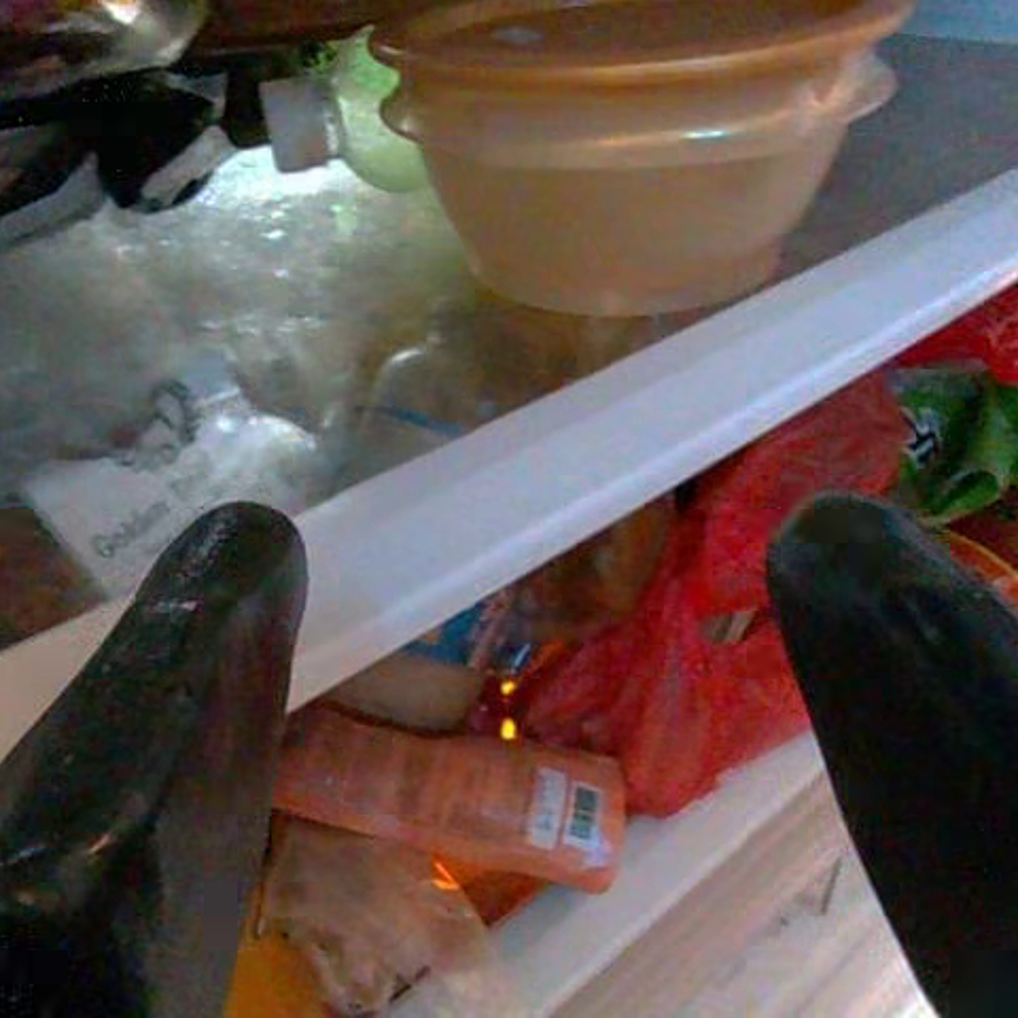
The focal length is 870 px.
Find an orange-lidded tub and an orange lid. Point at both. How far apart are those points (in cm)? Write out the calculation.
Orange-lidded tub: at (628, 153), depth ≈ 19.2 cm
Orange lid: at (490, 41), depth ≈ 20.3 cm
Offset in the image plane ≈ 4.4 cm
Depth offset = 20.3 − 19.2 = 1.1 cm
Distance = √(offset in the image plane² + depth offset²) = √(4.4² + 1.1²) = 4.5 cm
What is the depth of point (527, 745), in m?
0.331
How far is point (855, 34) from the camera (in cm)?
18.7
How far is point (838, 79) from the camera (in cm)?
20.2
